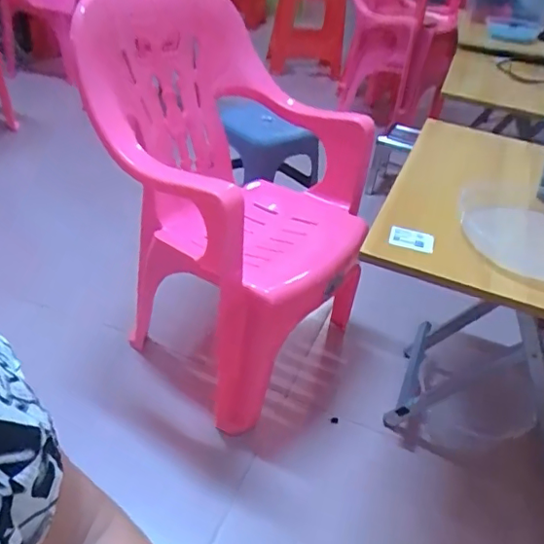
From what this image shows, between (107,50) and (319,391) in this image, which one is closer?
(107,50)

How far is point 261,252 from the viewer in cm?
110.2

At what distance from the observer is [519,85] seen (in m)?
1.614

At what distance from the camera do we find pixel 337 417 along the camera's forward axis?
3.782ft

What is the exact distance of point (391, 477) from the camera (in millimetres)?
1108

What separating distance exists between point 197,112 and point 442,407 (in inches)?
35.86

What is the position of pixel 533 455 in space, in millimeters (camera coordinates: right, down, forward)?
(488, 343, 1017)

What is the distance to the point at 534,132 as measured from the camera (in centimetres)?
147.6

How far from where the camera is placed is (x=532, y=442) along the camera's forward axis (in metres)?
1.021

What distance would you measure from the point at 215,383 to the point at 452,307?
54.7 cm

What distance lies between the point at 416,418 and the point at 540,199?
502 millimetres

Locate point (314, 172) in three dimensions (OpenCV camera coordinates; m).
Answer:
(0.140, -0.323, 1.782)

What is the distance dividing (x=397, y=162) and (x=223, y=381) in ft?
3.598

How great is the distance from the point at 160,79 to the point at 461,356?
2.981 ft

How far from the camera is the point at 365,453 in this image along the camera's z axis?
112.7 cm

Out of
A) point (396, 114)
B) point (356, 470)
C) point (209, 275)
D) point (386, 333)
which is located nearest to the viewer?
point (209, 275)

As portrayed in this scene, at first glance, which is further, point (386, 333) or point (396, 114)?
point (396, 114)

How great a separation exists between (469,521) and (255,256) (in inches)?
25.69

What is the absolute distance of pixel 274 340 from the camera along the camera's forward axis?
109.8cm

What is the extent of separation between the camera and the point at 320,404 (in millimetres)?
1180

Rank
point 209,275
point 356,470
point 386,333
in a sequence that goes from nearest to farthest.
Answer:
point 209,275 → point 356,470 → point 386,333

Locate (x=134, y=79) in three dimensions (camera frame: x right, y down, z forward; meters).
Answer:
(-0.259, -0.364, 1.033)

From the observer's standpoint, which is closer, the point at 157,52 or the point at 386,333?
the point at 157,52
